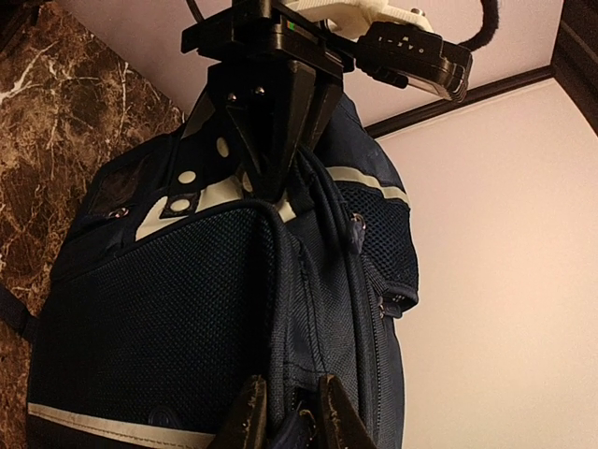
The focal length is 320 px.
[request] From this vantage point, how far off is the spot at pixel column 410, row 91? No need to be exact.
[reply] 0.74 meters.
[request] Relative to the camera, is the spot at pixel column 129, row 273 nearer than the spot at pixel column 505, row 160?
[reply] Yes.
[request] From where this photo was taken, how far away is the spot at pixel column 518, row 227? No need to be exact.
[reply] 0.61 meters.
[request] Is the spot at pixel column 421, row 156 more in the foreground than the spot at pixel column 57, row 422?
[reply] No.
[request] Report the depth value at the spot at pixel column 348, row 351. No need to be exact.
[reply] 0.12 meters.
